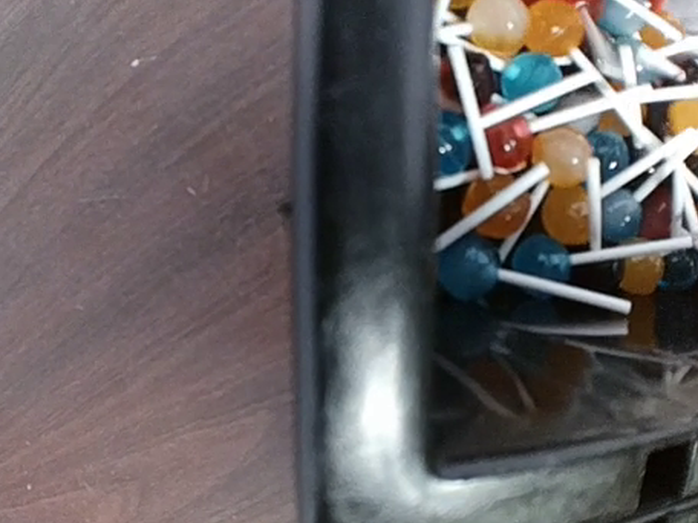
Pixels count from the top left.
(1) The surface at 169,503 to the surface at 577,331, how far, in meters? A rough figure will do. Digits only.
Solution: 0.18
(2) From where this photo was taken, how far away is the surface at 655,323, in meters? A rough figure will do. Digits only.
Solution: 0.09
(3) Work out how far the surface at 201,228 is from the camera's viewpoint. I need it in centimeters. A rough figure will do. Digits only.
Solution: 17
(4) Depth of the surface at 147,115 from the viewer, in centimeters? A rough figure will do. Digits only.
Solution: 17
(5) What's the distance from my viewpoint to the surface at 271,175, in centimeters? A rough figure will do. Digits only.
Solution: 17
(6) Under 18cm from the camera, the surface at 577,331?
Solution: Yes.
